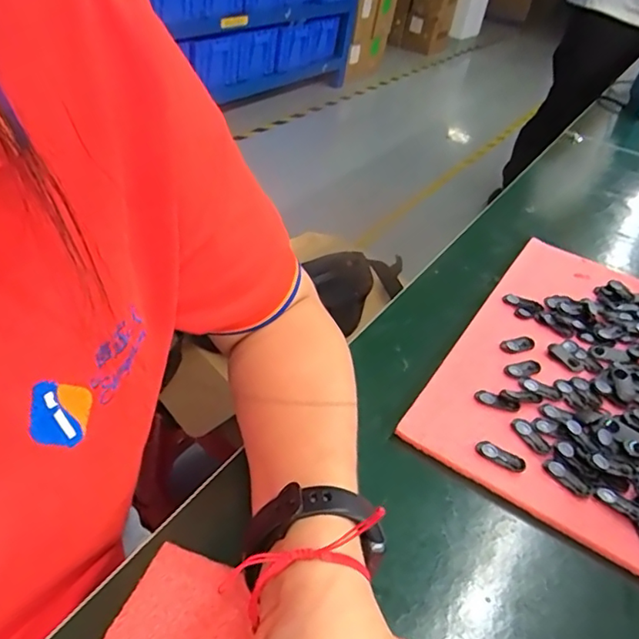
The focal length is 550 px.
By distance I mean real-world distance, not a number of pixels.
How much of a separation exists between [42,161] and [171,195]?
6.6 centimetres

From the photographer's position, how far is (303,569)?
0.202m

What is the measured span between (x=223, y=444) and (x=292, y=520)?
1.640ft

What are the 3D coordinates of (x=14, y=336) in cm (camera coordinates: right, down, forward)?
(-10.7, 0.6, 19.2)

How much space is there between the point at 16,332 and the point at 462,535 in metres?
0.253

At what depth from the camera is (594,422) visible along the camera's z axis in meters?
0.382

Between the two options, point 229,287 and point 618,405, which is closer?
point 229,287

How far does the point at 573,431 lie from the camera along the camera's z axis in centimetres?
37.6

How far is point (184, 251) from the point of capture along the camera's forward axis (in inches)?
10.48

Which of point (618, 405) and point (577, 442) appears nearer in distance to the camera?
point (577, 442)

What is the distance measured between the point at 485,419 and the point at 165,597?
0.234 meters

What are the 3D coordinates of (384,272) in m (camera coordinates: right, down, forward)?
(0.098, -0.071, 0.832)

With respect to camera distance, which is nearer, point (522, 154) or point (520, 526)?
point (520, 526)

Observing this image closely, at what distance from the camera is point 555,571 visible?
30.7 centimetres

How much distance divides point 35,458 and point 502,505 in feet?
0.877

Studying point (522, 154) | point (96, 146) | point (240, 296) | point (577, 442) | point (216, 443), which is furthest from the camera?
point (522, 154)

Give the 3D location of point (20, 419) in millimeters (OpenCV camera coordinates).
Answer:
(-109, 36, 200)

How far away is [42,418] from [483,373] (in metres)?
0.312

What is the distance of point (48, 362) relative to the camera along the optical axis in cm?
20.4

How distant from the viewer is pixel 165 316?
27.6 centimetres

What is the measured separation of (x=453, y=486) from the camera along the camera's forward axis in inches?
13.57

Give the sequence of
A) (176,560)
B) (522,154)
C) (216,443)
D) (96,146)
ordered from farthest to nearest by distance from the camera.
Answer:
(522,154) > (216,443) > (176,560) > (96,146)

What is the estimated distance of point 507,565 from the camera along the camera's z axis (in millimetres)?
304
